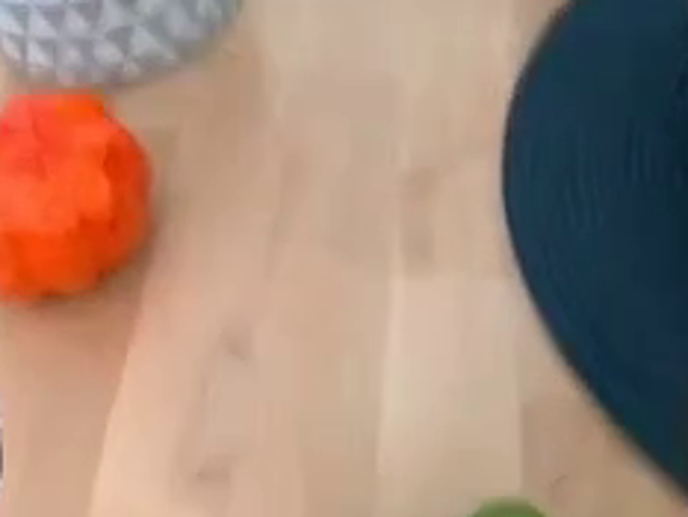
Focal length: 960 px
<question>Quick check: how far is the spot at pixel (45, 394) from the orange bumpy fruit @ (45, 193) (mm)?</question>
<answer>73 mm</answer>
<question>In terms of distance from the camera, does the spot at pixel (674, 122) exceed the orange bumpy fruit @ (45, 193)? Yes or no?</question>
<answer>yes</answer>
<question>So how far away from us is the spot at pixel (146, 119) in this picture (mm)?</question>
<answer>420 mm</answer>
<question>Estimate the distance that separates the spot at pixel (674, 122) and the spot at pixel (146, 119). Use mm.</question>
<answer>218 mm</answer>
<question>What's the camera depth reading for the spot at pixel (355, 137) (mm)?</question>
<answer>401 mm</answer>
